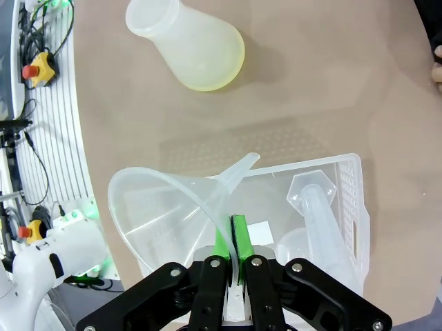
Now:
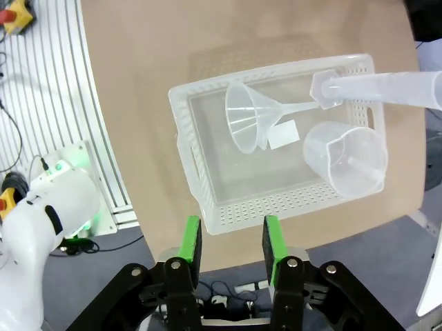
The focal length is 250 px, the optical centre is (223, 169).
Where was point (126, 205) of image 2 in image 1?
hidden
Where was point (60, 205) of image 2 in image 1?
[66, 253]
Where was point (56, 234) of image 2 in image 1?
[57, 277]
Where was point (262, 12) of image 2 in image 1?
[236, 93]
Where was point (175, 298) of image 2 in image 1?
on the gripper
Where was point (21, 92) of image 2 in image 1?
[48, 140]
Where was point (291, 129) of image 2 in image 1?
[265, 231]
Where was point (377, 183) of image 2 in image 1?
hidden
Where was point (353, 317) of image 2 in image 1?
on the gripper
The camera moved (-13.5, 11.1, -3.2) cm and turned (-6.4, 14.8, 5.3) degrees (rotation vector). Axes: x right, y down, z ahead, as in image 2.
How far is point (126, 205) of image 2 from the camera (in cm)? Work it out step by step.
Match in image 1: hidden, so can't triangulate
Estimated depth: about 56.6 cm
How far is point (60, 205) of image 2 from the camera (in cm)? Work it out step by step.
Match in image 1: (66, 253)
Lens distortion: too large to triangulate
Estimated depth: about 41.3 cm
